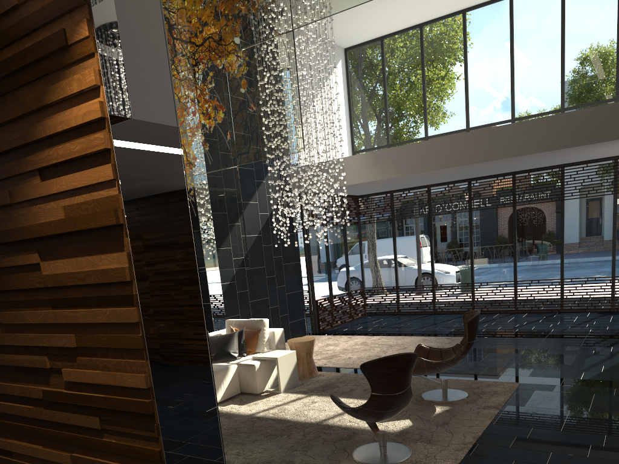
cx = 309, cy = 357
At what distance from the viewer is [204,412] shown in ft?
6.77

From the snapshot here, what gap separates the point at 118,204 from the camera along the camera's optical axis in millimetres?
1714

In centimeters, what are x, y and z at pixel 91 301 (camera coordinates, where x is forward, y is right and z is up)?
(191, -80, 20)

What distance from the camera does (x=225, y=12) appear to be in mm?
2746

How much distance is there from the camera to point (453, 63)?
34.1 feet

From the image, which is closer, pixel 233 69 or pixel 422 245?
pixel 233 69

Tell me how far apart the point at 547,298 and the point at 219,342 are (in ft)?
23.0

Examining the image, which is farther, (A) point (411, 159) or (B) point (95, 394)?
(A) point (411, 159)

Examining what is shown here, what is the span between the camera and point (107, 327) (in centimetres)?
189

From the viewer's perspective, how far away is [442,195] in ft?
36.4

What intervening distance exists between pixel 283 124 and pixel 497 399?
3.82 m

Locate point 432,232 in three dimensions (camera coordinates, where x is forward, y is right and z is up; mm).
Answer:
(11381, 2686, 2728)

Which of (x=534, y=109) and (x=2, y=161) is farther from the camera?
(x=534, y=109)

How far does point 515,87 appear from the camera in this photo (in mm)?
9915

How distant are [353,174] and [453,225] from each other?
2.77 metres

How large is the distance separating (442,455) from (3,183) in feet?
11.3

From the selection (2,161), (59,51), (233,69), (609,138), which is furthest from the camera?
(609,138)

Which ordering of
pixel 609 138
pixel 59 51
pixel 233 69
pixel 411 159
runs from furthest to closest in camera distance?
1. pixel 411 159
2. pixel 609 138
3. pixel 233 69
4. pixel 59 51

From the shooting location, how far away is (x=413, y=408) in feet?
17.7

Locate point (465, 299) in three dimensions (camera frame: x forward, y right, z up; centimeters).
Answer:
(1129, 337, 125)

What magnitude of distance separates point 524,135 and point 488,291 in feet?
12.1

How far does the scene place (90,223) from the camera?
177cm

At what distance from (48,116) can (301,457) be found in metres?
3.23
